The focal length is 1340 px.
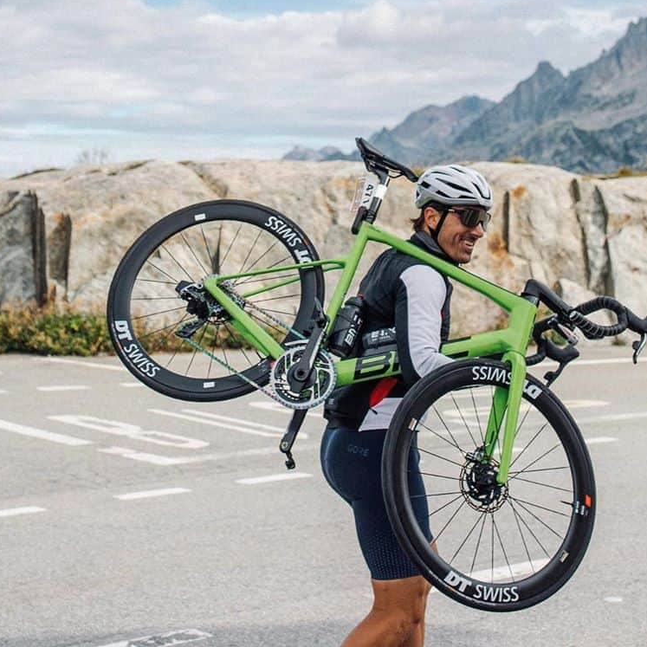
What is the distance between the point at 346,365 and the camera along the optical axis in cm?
413

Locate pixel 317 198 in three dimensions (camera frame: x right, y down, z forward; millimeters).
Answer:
(-100, -2072, 22377)

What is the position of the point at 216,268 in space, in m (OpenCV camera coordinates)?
(-0.37, -0.19, 4.67)

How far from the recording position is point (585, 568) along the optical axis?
7.37 metres

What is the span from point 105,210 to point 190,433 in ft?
29.9

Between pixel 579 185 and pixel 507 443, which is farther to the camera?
pixel 579 185

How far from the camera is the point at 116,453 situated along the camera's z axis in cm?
1131

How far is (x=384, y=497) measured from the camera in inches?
154

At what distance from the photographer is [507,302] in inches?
164

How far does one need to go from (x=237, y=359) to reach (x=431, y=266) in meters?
1.99

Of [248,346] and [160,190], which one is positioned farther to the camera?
[160,190]

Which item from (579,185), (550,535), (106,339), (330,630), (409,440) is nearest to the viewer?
(409,440)

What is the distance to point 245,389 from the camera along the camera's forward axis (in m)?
4.35

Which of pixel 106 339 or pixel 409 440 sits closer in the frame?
pixel 409 440

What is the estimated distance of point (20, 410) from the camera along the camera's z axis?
13840 mm

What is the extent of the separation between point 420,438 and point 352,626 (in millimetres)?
6537

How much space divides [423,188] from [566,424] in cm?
88

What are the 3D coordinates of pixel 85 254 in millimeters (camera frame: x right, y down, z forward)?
(-3615, -1050, 20443)

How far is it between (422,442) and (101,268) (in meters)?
9.56

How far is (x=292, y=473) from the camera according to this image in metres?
10.3

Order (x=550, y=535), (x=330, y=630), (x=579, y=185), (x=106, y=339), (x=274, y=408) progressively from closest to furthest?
(x=330, y=630), (x=550, y=535), (x=274, y=408), (x=106, y=339), (x=579, y=185)

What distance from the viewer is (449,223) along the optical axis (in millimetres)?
4293

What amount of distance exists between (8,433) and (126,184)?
946cm
